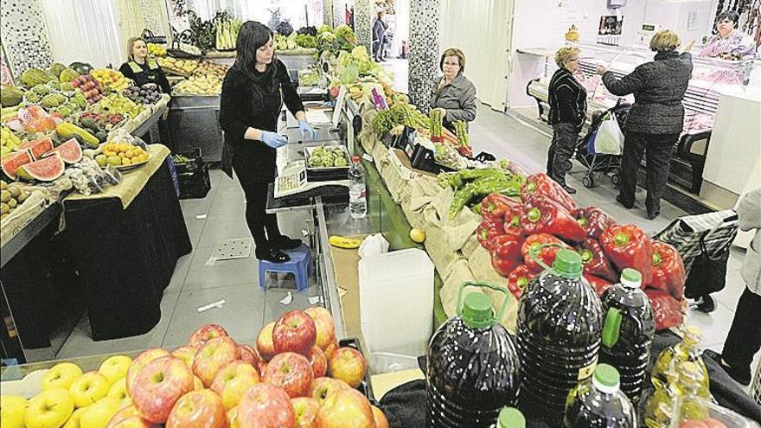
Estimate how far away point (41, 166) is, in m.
3.20
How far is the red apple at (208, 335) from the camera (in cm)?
136.1
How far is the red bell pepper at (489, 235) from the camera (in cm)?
182.2
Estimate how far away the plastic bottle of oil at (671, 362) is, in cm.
113.8
